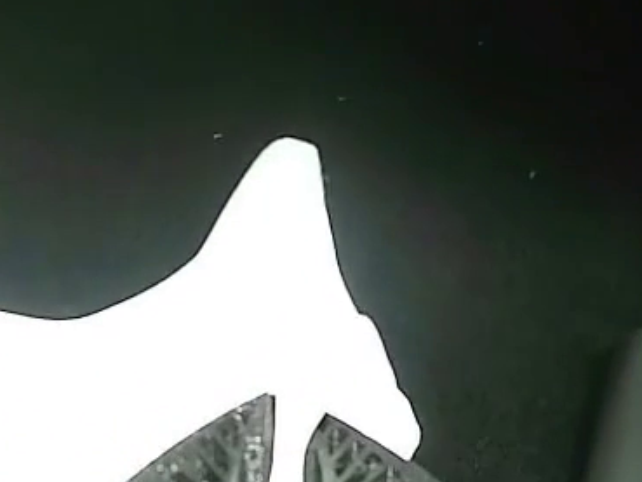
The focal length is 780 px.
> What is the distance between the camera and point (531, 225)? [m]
about 0.223 m
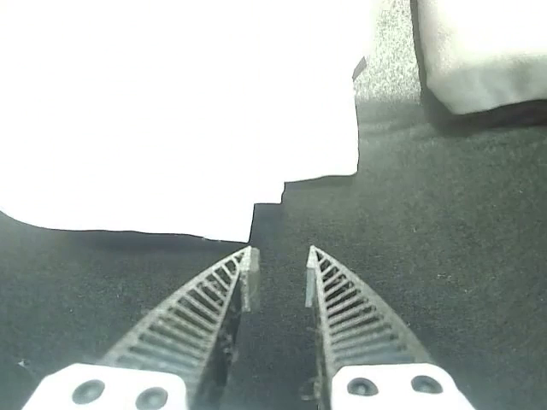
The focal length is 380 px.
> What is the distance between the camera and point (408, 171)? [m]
about 0.196 m
